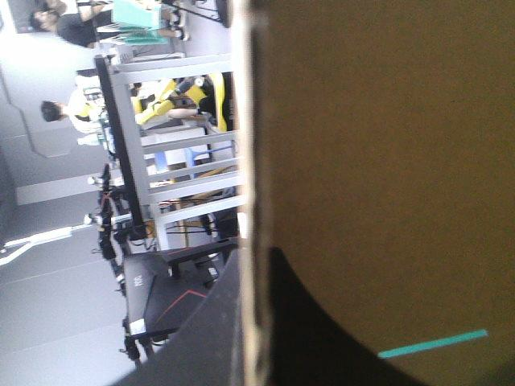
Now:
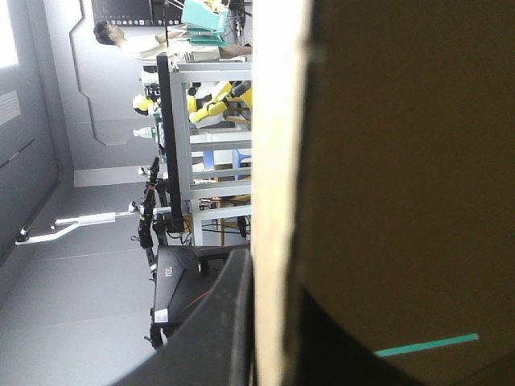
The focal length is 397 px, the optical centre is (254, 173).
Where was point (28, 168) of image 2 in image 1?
out of view
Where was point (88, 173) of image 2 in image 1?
[32, 189]
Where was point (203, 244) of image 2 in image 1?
[170, 247]
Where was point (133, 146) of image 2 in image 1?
[78, 156]
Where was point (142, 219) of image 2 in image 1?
[100, 231]
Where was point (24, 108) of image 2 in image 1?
out of view
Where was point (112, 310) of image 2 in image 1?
[79, 329]
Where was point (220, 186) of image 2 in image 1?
[178, 186]
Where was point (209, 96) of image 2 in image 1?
[153, 95]
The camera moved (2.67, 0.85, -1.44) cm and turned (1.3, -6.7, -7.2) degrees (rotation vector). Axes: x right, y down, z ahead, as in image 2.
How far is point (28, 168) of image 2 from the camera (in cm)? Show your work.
In image 1: out of view, so can't triangulate
Estimated depth ≈ 451.9 cm
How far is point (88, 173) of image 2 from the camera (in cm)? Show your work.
In image 1: (32, 189)
Lens distortion: small
Corrected for the turn = (32, 189) rotated by (-1.3, 6.7, 7.2) degrees = (88, 173)
Disparity in x = 88 - 88 = 0 px, too small to triangulate
Estimated depth ≈ 529.7 cm
